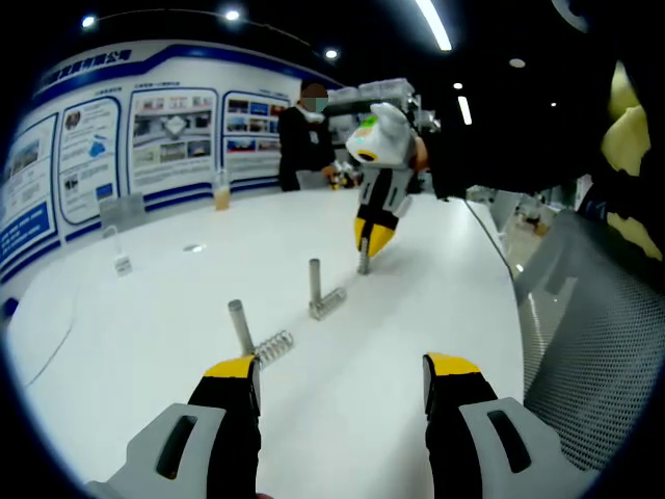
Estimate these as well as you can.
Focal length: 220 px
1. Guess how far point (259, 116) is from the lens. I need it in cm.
Looks like 205.0 cm.
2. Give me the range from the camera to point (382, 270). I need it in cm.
Roughly 34.1 cm.
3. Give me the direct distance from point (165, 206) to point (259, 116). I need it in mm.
Around 1420 mm.
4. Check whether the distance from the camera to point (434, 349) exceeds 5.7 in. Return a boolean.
True
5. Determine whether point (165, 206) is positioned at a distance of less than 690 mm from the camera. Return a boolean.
False
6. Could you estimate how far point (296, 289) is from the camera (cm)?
28.4 cm, roughly.
